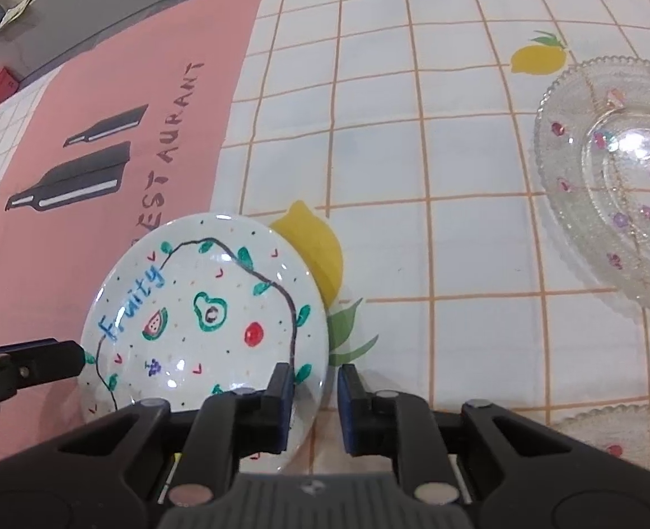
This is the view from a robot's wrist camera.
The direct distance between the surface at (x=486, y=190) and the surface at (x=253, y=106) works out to 16cm.
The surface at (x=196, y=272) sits 21cm from the camera.
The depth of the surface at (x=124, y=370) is 21cm.
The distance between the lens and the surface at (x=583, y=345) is 15cm.
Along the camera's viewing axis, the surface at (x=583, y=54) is 20cm out.
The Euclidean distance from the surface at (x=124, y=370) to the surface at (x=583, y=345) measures 23cm.
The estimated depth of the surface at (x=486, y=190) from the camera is 19cm.
